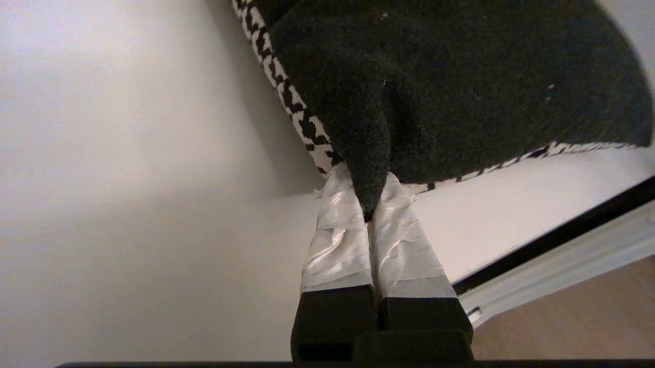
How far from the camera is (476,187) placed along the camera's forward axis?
25.8 cm

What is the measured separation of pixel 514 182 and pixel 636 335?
1.386m

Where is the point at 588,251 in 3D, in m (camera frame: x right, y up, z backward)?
(0.419, -0.102, -0.529)

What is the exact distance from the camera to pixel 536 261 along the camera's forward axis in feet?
1.957

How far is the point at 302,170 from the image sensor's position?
18.3cm

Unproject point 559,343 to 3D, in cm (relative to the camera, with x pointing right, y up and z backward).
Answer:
(68.6, -46.3, -97.7)

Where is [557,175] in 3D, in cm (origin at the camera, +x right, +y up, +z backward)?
(22.4, 1.2, -32.3)

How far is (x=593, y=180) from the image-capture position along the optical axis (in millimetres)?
352

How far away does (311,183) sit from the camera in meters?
0.181

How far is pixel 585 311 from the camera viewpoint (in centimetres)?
114.0

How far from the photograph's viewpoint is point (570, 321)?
1.077m

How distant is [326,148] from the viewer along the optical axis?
150mm

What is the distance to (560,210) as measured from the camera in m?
0.287
